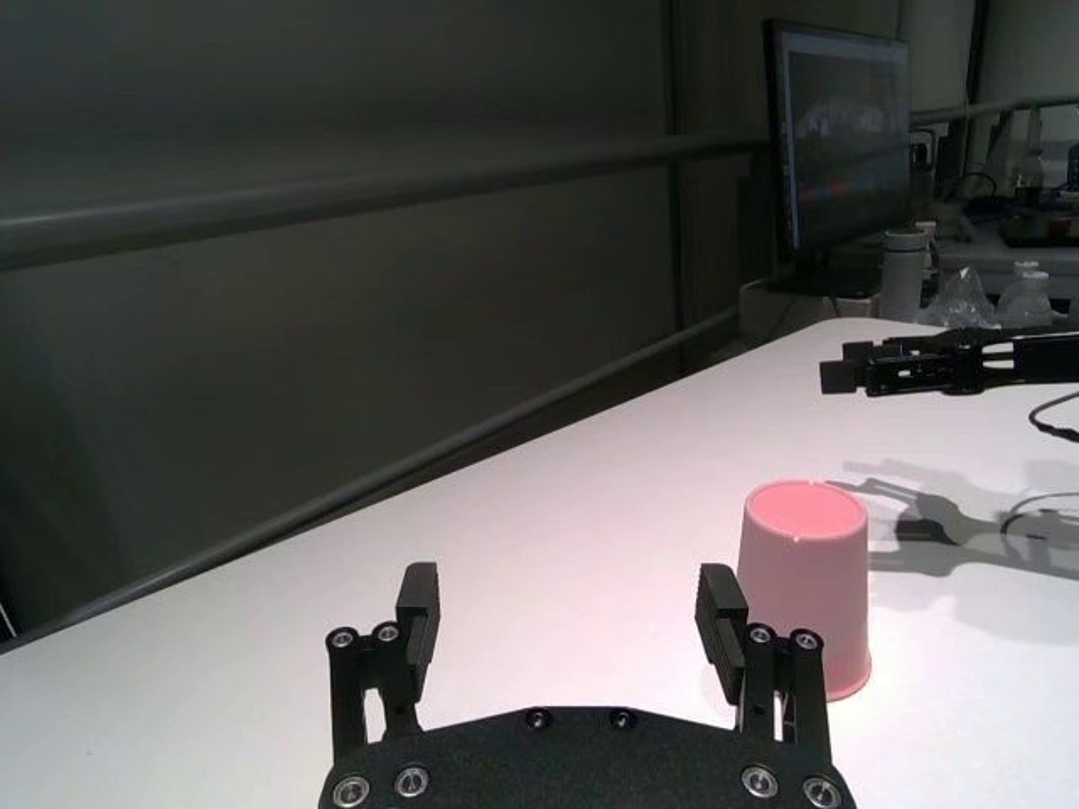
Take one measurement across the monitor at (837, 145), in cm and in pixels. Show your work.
Real span ≈ 35.7 cm
Opposite edges: (836, 33), (839, 244)
Apparent span = √((839 − 836)² + (244 − 33)²) = 211 px
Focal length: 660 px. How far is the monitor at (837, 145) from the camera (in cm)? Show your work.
Depth = focal length × real span ÷ apparent span = 660 × 35.7 ÷ 211 = 111.7 cm
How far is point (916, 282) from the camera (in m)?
1.121
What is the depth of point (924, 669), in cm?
31.0
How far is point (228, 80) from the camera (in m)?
0.805
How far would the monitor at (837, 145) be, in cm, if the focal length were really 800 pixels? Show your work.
Depth = focal length × real span ÷ apparent span = 800 × 35.7 ÷ 211 = 135.4 cm
